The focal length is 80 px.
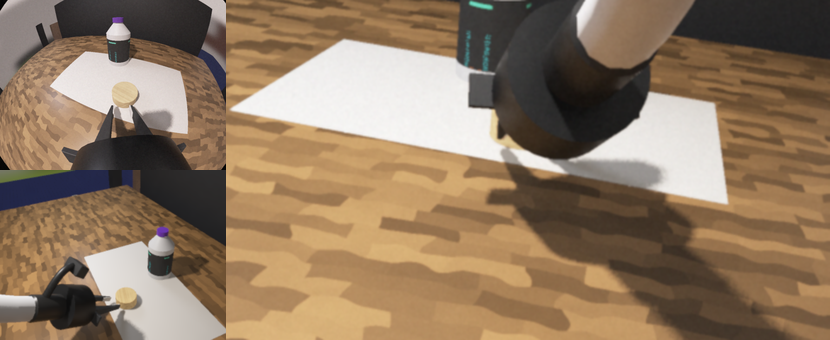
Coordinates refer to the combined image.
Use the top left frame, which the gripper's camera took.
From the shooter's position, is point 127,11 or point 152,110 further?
point 127,11

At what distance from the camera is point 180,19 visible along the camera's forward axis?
290 millimetres

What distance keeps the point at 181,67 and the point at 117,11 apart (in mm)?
514

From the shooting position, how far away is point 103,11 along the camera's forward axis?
0.442 m

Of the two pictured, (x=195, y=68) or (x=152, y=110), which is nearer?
(x=152, y=110)

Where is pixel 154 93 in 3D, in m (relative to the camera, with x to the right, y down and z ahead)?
(0.102, 0.022, 0.193)

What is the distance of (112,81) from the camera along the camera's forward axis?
227 millimetres

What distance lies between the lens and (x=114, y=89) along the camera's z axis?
17.7 centimetres

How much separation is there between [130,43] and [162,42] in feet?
0.897

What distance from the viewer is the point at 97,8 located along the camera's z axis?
0.431 m

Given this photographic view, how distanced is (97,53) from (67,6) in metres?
0.663

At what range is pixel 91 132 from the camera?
0.472ft

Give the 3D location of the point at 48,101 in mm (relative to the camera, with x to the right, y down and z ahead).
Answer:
(-187, 48, 193)

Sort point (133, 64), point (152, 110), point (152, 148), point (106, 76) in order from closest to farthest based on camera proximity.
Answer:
point (152, 148) → point (152, 110) → point (106, 76) → point (133, 64)

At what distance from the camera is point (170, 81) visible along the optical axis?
0.214 meters

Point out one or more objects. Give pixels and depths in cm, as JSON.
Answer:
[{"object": "cylinder", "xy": [124, 94], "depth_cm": 16.7}, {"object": "bottle", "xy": [118, 43], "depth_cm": 20.5}]

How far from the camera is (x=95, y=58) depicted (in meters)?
0.306
